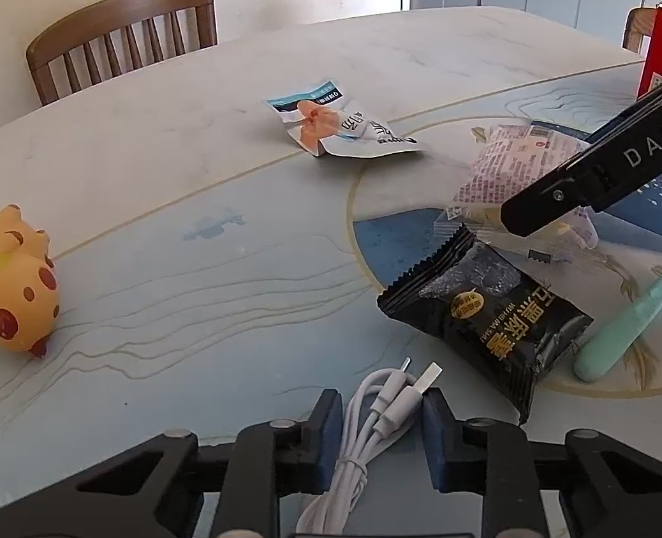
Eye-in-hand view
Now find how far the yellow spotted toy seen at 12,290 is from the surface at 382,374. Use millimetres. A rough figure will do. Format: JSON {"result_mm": 166}
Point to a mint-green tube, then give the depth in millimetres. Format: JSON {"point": [628, 324], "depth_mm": 178}
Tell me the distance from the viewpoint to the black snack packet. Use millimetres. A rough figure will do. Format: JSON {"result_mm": 165}
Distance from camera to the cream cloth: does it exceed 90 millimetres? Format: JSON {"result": null}
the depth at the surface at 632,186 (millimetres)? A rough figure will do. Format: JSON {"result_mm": 139}
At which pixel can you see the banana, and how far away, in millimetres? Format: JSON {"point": null, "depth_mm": null}
